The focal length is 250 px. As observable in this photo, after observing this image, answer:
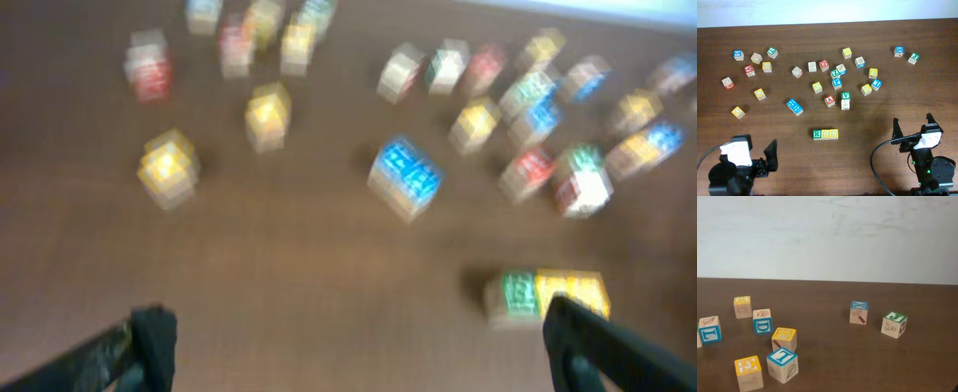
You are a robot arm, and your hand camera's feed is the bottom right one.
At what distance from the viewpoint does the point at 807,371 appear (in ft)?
1.148

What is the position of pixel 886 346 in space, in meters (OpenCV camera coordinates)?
(0.095, 0.085, 0.411)

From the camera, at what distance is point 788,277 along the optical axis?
2.102 ft

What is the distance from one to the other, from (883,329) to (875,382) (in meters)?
0.121

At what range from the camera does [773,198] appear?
1.830 feet

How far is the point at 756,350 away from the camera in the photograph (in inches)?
15.20

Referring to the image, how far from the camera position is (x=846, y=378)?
341 mm

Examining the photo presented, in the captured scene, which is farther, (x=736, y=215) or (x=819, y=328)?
(x=736, y=215)

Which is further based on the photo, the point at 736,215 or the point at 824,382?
the point at 736,215

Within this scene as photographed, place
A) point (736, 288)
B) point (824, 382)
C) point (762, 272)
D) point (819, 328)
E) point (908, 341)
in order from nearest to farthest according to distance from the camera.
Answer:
point (824, 382) → point (908, 341) → point (819, 328) → point (736, 288) → point (762, 272)

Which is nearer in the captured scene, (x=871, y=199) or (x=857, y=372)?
(x=857, y=372)

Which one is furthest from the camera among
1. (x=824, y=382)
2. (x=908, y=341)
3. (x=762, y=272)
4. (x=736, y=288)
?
(x=762, y=272)

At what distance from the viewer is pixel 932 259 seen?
1.997ft

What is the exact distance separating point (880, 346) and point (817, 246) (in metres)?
0.296

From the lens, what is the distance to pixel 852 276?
2.080ft

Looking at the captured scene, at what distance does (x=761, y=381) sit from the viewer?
1.030 feet

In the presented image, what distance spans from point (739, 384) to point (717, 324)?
5.13 inches

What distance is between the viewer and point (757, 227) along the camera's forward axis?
0.586m

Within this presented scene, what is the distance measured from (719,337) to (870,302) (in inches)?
12.17

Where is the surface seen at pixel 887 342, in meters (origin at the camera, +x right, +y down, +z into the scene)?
(0.097, 0.081, 0.417)

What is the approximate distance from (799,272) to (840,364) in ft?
1.060

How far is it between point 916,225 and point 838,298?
23.7 centimetres

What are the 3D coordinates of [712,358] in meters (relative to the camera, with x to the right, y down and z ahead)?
(-0.176, 0.099, 0.365)
